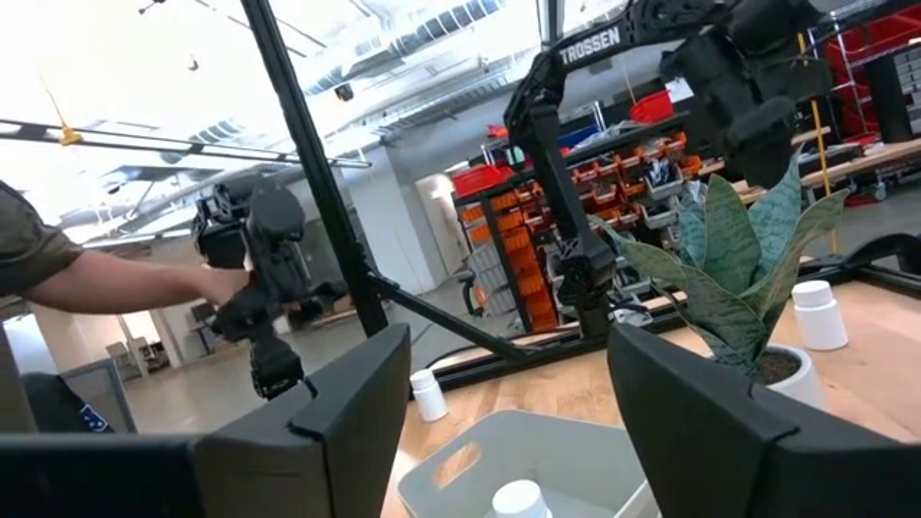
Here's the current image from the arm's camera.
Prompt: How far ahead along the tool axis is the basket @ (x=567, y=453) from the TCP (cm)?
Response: 22.5 cm ahead.

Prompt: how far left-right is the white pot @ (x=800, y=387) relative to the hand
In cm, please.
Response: Around 25.1 cm right.

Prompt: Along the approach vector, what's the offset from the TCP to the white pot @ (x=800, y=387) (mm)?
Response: 202 mm from the fingertips.

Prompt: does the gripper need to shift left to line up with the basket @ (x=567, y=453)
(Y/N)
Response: N

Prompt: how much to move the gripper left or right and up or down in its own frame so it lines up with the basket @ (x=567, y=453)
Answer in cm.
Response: Go 8.2 cm right and 24.7 cm down.

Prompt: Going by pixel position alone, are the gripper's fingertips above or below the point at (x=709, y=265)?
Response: The gripper's fingertips appear below the point at (x=709, y=265) in the image.

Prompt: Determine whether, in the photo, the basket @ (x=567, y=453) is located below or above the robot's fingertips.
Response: In the photo, the basket @ (x=567, y=453) is below the robot's fingertips.

